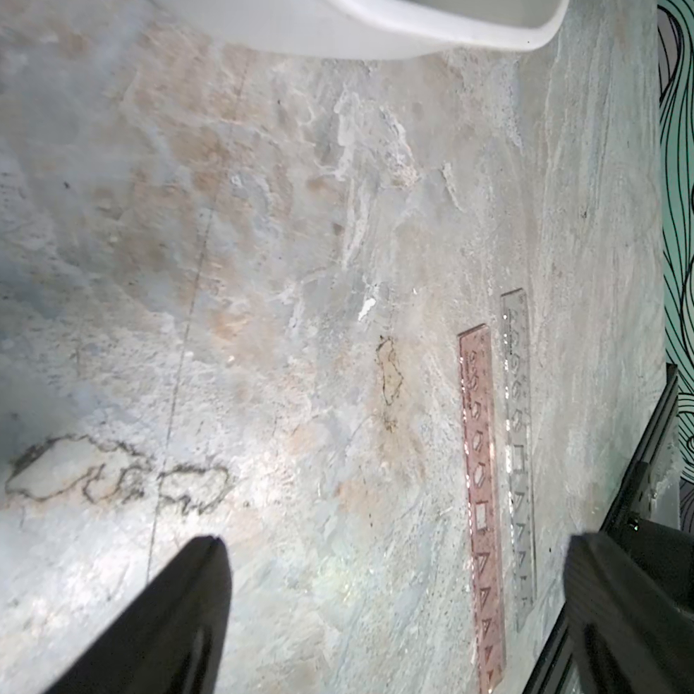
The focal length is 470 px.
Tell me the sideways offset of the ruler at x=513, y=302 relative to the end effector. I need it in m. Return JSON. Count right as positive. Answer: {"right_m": 0.071}
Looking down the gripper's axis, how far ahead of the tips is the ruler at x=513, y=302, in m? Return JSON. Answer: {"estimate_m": 0.192}
